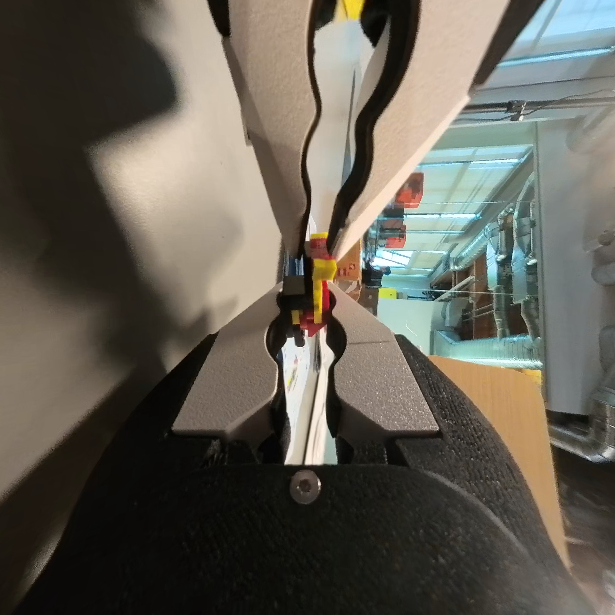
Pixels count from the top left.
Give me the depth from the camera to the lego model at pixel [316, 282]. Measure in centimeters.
9.7 cm
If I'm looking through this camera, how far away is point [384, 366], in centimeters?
8.2 cm
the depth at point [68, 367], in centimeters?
6.6 cm
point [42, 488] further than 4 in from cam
no
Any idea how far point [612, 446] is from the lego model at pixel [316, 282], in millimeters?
3173 mm
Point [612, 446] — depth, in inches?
77.5 in
